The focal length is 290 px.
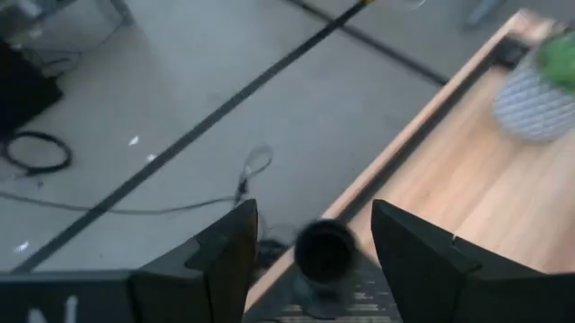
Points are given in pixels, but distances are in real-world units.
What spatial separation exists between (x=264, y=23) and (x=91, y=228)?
1.640m

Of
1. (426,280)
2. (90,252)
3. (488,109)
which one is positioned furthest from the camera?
(90,252)

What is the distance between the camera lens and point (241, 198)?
56.52 inches

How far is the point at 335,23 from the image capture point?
199.0 cm

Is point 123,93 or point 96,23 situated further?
point 96,23

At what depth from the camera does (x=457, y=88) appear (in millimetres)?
576

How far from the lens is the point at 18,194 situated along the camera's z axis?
155.8cm

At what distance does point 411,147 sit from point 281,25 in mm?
1770

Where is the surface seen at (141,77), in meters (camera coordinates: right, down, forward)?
(-0.942, -0.544, 1.897)

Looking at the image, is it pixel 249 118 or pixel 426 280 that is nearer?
pixel 426 280

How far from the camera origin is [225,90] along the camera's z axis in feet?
5.851

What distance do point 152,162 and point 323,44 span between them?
1.266 metres

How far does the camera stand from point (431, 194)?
48.7 centimetres

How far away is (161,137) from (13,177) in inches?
32.98

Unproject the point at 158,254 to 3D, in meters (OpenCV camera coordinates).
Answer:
(-0.594, 0.428, 1.338)

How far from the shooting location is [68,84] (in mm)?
1926

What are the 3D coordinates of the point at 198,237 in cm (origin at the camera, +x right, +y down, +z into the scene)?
(-2.3, 2.0, 7.5)

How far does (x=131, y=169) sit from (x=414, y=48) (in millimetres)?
1806

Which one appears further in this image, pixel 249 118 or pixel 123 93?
pixel 123 93

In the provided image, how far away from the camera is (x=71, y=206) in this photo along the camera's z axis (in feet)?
4.908

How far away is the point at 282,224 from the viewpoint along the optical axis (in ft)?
4.438

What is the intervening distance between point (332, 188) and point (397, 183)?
0.918 m

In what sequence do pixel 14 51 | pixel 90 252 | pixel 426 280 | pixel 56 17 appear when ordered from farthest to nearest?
pixel 56 17 > pixel 14 51 > pixel 90 252 > pixel 426 280
